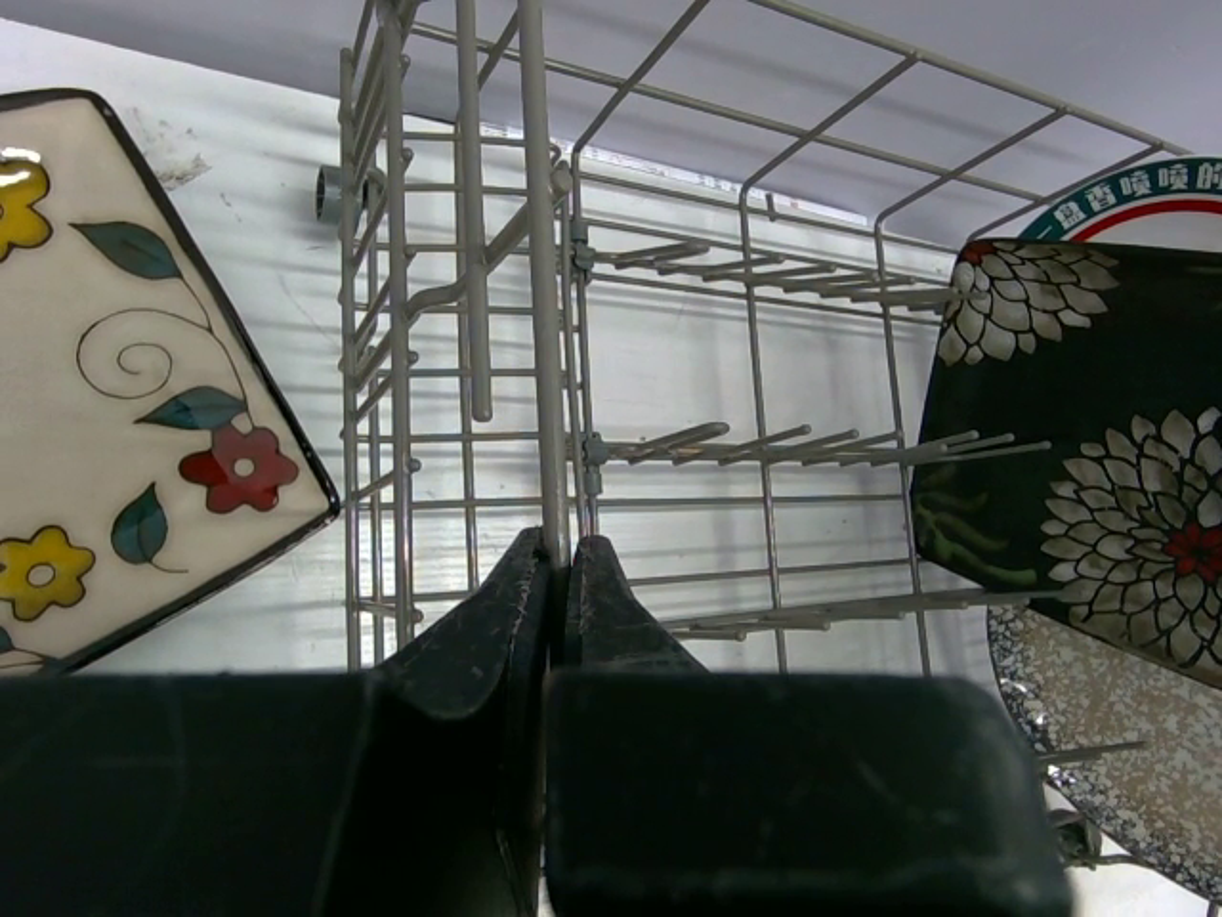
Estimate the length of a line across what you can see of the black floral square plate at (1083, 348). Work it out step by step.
Real span ≈ 21.3 cm
Opposite edges: (1066, 243), (1066, 623)
Span in pixels = 623 - 243 = 380 px
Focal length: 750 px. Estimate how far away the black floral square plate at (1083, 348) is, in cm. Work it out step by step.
Depth = focal length * real span / span in pixels = 750 * 21.3 / 380 = 42.0 cm
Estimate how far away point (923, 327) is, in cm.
53.4
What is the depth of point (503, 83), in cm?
38.7
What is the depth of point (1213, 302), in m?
0.35
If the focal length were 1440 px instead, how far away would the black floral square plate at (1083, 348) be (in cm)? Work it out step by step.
Depth = focal length * real span / span in pixels = 1440 * 21.3 / 380 = 80.7 cm
